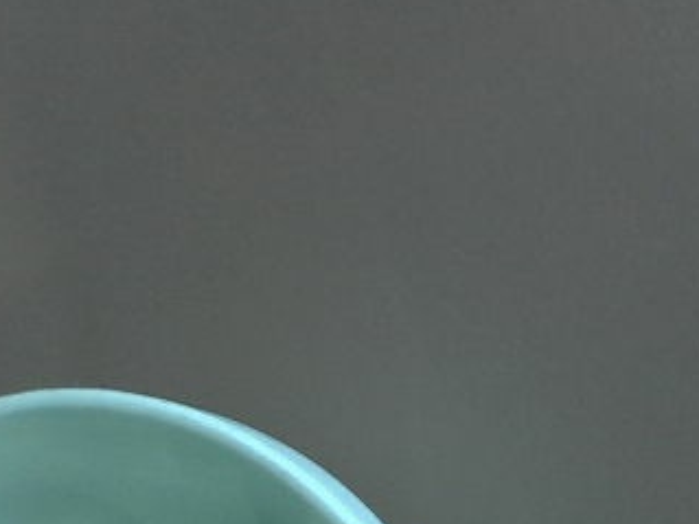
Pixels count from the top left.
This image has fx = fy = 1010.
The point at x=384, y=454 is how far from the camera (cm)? 20.6
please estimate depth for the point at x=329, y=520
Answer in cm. 19.1
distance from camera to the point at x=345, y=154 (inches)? 8.2
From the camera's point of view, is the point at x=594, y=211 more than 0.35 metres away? no
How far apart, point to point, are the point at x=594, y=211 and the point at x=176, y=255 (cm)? 8.9
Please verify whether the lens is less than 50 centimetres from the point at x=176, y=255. yes
